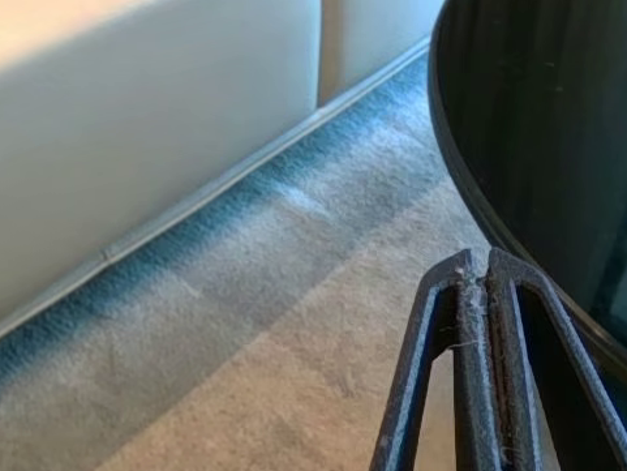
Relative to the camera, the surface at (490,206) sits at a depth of 0.58 m.
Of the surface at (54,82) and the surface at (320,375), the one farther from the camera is the surface at (320,375).
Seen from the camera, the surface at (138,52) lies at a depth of 0.90 m.
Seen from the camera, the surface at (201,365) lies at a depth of 1.08 m.
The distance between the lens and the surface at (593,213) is 0.57 m.
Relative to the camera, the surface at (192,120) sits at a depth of 1.02 m.
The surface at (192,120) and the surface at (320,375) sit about 0.34 m from each other.
